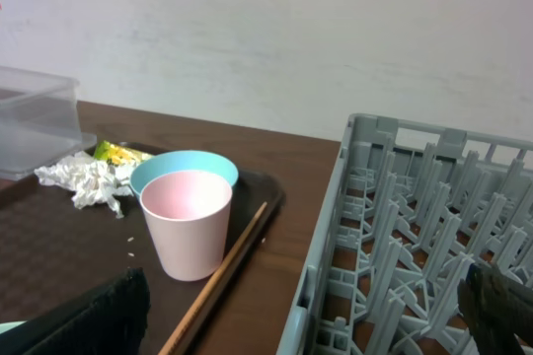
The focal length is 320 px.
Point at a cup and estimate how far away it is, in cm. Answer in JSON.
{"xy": [187, 196], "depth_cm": 30.4}
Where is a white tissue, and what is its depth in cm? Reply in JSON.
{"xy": [97, 180], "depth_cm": 37.0}
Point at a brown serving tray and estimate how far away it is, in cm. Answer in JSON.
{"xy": [59, 248], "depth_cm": 31.4}
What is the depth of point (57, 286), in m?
0.276
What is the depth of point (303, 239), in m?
0.361
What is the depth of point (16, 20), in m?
0.620
